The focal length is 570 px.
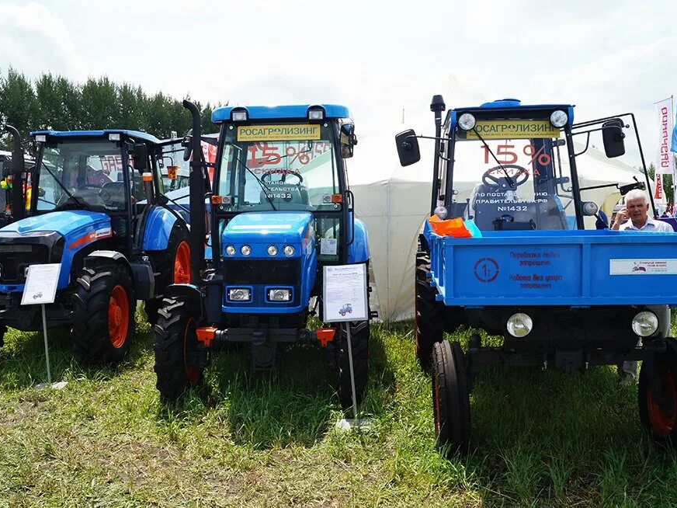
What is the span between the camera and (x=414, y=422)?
4025 mm

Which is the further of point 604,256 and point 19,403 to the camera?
point 19,403

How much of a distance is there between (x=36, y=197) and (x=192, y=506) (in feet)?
13.9

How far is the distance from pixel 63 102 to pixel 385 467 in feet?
93.8

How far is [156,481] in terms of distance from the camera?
336 centimetres

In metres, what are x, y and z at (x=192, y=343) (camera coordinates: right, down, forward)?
(-1.14, 0.70, 4.40)

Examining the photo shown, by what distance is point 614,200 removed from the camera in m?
8.71

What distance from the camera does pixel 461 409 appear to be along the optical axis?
10.9ft

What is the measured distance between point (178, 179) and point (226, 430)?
777cm

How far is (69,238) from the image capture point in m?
5.37

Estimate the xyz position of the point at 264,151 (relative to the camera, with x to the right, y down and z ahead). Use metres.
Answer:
(-0.63, -0.87, 4.82)

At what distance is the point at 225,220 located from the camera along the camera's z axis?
15.8 feet

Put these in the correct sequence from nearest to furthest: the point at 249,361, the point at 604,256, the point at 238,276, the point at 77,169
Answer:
the point at 604,256
the point at 238,276
the point at 249,361
the point at 77,169

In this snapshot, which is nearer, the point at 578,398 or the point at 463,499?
the point at 463,499

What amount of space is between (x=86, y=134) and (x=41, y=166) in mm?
592

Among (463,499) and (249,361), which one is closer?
(463,499)

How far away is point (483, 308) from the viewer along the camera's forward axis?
3.43 m

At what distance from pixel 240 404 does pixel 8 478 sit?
1543 mm

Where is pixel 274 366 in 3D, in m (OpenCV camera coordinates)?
(-0.47, 0.83, 4.18)

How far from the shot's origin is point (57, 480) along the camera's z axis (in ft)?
10.9

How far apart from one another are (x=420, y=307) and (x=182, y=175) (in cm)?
690

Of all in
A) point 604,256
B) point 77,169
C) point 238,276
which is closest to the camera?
point 604,256

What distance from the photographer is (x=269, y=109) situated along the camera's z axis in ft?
15.5
